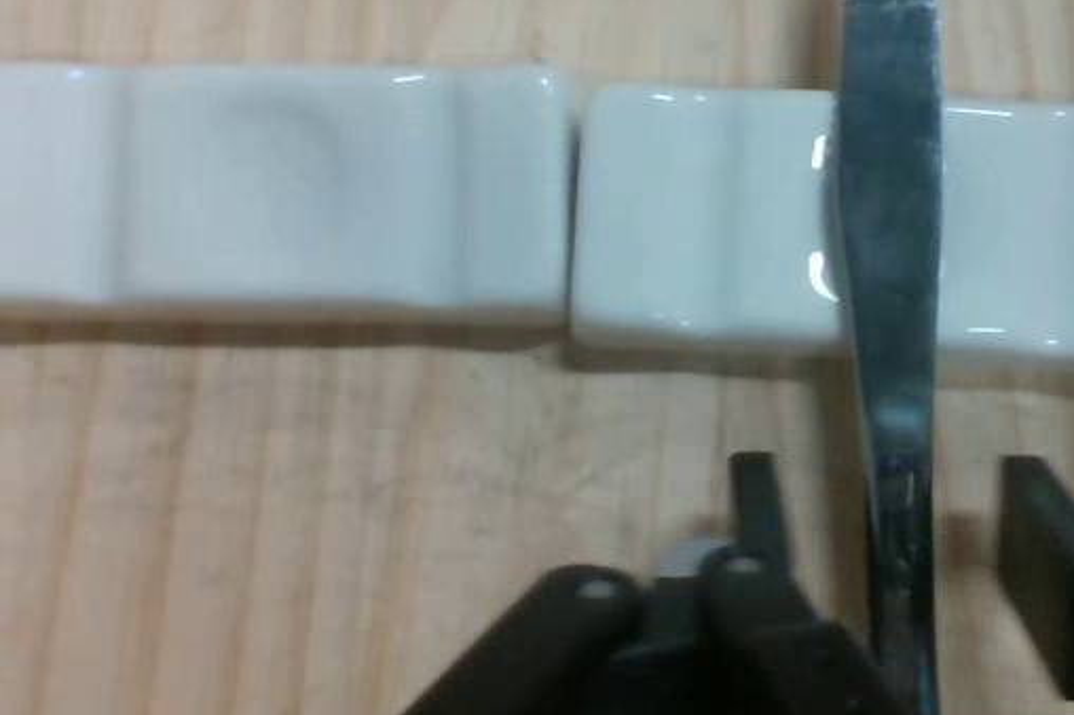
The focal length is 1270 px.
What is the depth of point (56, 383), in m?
0.241
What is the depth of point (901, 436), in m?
0.216
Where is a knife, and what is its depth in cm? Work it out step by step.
Location: (884, 144)
Edge pixels: (838, 254), (937, 254)
Size in the image = 937 - 838 = 99 px
Real size: about 1.7 cm
Depth = focal length * real size / size in the image = 1270 * 1.7 / 99 = 21.8 cm
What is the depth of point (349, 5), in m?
0.258
